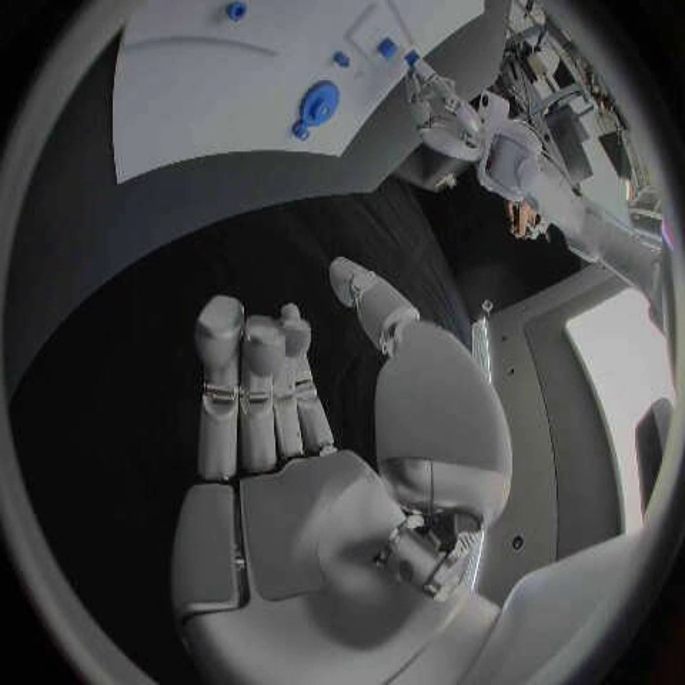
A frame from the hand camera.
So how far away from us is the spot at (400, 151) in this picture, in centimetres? 52.6cm.
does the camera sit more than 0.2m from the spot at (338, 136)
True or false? True.
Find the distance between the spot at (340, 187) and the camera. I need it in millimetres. 514mm.
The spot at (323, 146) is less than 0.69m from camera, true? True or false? True.
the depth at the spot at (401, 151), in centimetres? 52.7cm.
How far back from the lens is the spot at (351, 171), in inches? 18.2in.
